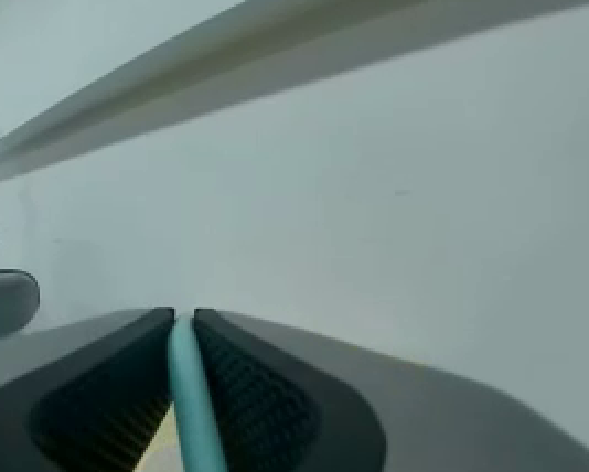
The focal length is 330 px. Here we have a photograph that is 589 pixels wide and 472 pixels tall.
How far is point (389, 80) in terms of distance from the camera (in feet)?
2.000

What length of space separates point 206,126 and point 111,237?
513 millimetres

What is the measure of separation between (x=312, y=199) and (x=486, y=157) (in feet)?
1.102

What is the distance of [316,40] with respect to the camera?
2.103 ft

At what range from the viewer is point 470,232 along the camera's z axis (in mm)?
615

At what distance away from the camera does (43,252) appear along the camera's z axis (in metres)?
1.191

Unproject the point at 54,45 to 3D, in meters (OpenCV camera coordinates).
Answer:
(-0.792, -0.630, 0.796)

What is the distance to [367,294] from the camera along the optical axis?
2.309ft

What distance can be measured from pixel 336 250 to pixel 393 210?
13.8 cm

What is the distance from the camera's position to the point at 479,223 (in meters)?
0.606

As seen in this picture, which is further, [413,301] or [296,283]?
[296,283]

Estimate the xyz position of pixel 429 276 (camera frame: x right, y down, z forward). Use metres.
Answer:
(0.250, 0.080, 0.654)

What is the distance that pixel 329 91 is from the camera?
25.78 inches

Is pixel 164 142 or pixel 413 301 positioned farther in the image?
pixel 164 142

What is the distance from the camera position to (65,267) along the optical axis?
1.125 m

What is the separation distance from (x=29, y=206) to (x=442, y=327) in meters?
1.581

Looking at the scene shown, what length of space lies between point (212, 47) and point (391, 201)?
527 mm

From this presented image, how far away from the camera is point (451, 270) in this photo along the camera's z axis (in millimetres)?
638

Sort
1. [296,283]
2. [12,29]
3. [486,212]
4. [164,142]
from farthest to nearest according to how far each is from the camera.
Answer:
[12,29] → [164,142] → [296,283] → [486,212]

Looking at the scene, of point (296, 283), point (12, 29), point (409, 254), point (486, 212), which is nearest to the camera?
point (486, 212)

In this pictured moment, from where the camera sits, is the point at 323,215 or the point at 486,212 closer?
the point at 486,212

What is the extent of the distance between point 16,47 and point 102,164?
760mm

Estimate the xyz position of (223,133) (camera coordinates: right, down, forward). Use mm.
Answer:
(-162, -243, 762)
